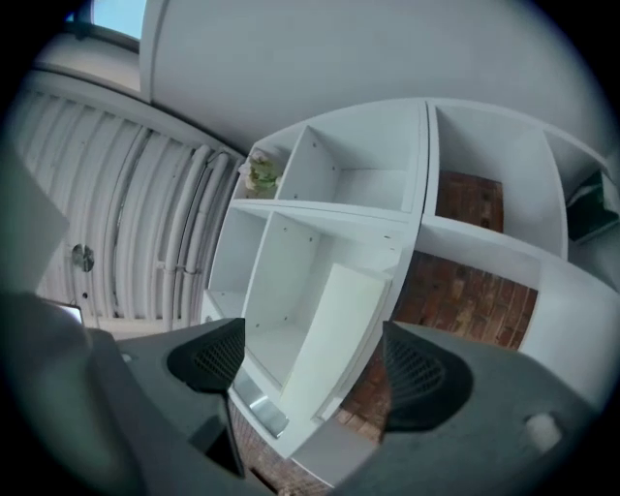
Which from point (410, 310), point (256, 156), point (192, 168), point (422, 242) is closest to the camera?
point (422, 242)

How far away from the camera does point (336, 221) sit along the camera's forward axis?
289 mm

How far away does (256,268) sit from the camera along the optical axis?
0.404 meters

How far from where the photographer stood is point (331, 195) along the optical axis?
56.9 centimetres

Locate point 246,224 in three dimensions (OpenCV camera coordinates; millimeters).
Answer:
(-318, -113, 685)

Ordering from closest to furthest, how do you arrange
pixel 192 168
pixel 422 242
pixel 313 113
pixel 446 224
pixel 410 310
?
pixel 446 224
pixel 422 242
pixel 410 310
pixel 313 113
pixel 192 168

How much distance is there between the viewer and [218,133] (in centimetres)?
99.9

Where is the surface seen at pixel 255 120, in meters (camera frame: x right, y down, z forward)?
(-0.393, -0.893, 0.807)

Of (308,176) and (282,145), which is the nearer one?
(308,176)

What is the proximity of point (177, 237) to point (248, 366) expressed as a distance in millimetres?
1133

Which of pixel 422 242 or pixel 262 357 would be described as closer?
pixel 422 242

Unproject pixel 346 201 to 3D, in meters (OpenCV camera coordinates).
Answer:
(0.137, -0.178, 0.544)

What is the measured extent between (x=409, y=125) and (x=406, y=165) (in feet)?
0.507

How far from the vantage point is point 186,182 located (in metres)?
0.872

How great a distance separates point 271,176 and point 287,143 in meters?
0.150

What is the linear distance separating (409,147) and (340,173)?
0.296 metres

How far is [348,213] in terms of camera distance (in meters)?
0.261

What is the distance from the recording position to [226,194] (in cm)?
114.4

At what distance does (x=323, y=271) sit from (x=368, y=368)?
1.373 feet

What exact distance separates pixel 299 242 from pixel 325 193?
214mm

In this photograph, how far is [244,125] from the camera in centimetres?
87.0

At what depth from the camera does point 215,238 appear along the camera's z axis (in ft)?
3.885

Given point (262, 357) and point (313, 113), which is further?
point (313, 113)
